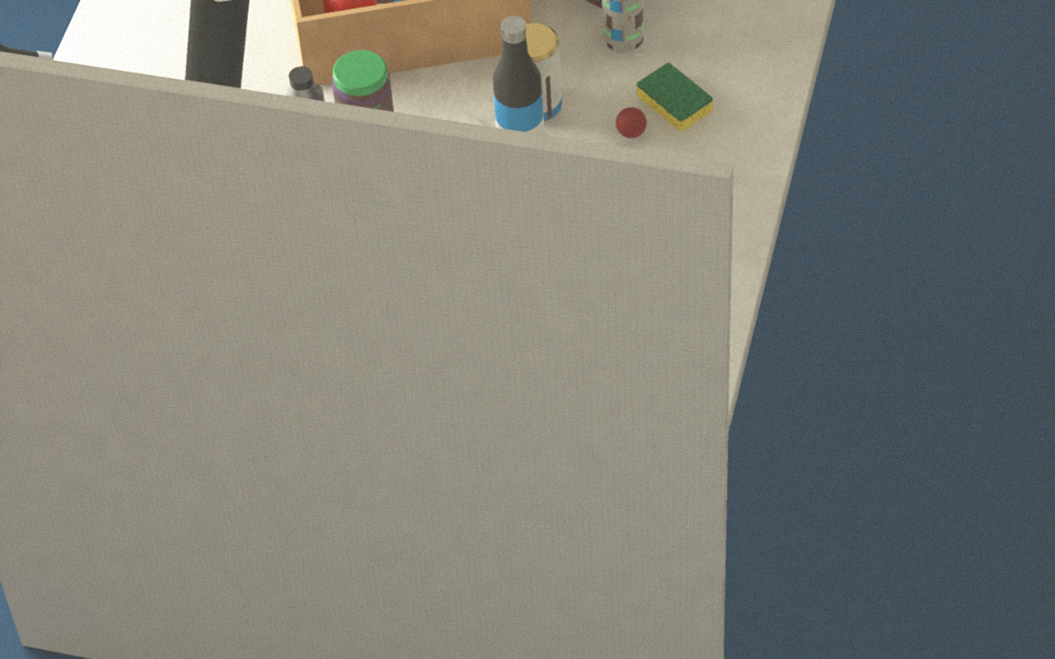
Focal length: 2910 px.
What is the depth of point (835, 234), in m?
4.52
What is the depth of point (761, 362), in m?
4.38
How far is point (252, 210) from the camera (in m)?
3.20
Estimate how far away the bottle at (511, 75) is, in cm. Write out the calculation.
Actual span ~ 5.8 cm
Endpoints: (493, 77), (540, 74)
Span in the image = sqrt((540 - 493)**2 + (77 - 74)**2) = 47 px
Depth = focal length * actual span / span in the image = 2910 * 5.8 / 47 = 359.1 cm
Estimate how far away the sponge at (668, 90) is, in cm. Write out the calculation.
Actual span ~ 9.2 cm
Endpoints: (648, 74), (701, 118)
Span in the image = sqrt((701 - 648)**2 + (118 - 74)**2) = 69 px
Depth = focal length * actual span / span in the image = 2910 * 9.2 / 69 = 388.0 cm
